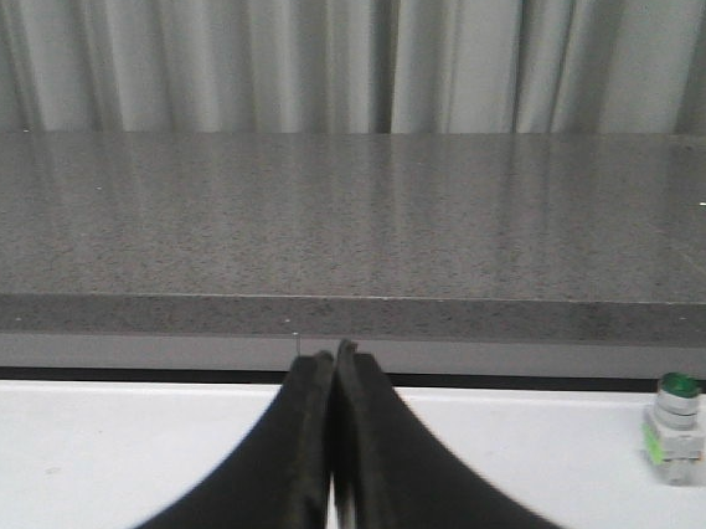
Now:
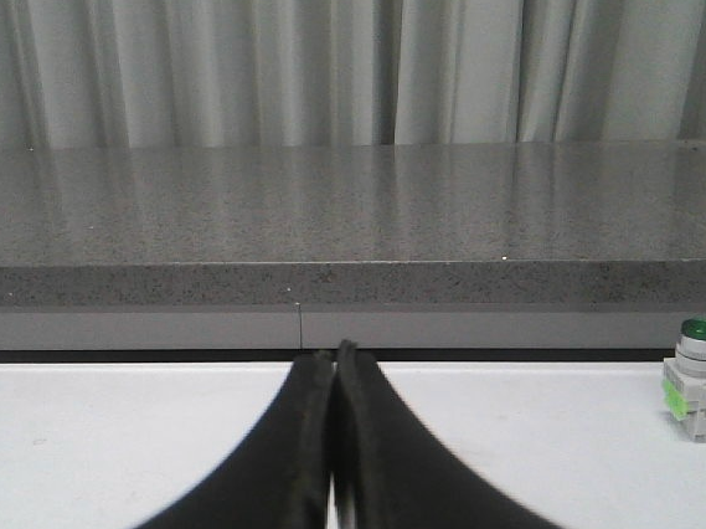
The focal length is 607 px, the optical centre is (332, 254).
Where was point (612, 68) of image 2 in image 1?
[612, 58]
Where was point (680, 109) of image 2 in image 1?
[677, 102]
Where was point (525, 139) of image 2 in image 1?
[522, 130]
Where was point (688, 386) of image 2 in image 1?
[665, 437]
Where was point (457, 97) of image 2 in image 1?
[455, 85]
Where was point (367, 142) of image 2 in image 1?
[364, 129]
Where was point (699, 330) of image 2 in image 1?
[678, 387]
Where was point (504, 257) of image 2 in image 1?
[495, 295]
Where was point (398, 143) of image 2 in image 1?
[395, 132]
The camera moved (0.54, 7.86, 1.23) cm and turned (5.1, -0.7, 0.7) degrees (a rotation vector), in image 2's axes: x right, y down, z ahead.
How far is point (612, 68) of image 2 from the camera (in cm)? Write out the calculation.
In image 1: (612, 58)
Lens distortion: small
With the camera's turn undone = (612, 58) rotated by (-5.1, 0.7, -0.7) degrees = (612, 112)
Parallax in y = 112 − 68 = 44 px
Pixels from centre = 112 − 254 = -142 px
Depth = (focal length × move down − pixels from centre × move ahead) ÷ parallax = (607 × 7.86 − (-142) × 1.23) ÷ 44 = (4771.02 − (-174.66)) ÷ 44 = 4945.68 ÷ 44 = 112.4 cm
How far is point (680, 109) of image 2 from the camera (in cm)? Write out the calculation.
In image 1: (677, 102)
Lens distortion: small
With the camera's turn undone = (677, 102) rotated by (-5.1, 0.7, -0.7) degrees = (679, 153)
Parallax in y = 153 − 109 = 44 px
Pixels from centre = 153 − 254 = -101 px
Depth = (focal length × move down − pixels from centre × move ahead) ÷ parallax = (607 × 7.86 − (-101) × 1.23) ÷ 44 = (4771.02 − (-124.23)) ÷ 44 = 4895.25 ÷ 44 = 111.3 cm
